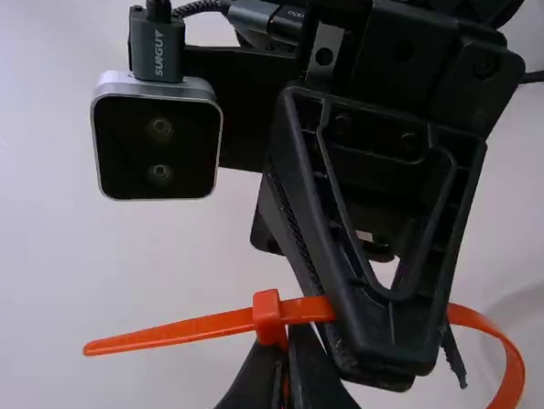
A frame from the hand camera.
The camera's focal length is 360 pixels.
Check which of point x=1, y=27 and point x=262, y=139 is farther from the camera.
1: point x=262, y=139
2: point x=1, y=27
2
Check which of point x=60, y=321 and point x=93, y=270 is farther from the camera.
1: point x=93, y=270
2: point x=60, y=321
1
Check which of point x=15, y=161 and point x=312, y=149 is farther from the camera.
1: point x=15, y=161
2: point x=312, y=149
1
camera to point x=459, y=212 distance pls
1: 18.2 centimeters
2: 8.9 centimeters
2
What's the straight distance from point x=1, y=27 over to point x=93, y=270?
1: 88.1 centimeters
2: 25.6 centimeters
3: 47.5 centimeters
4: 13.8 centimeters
3
